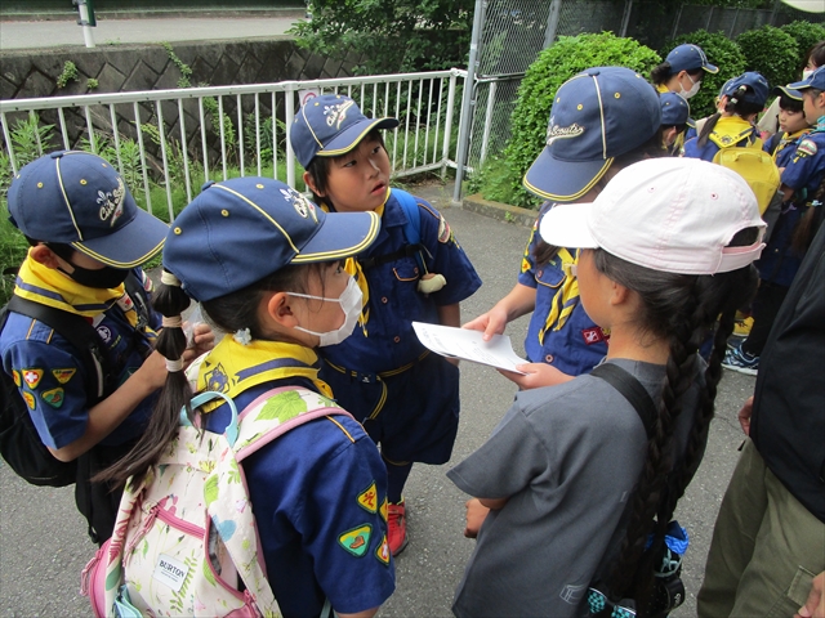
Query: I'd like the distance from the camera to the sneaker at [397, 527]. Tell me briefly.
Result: 167.2 cm from the camera.
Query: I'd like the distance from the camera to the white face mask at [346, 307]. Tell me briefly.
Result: 105.3 cm from the camera.
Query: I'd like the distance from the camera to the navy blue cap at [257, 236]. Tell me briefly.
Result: 92.6 cm from the camera.
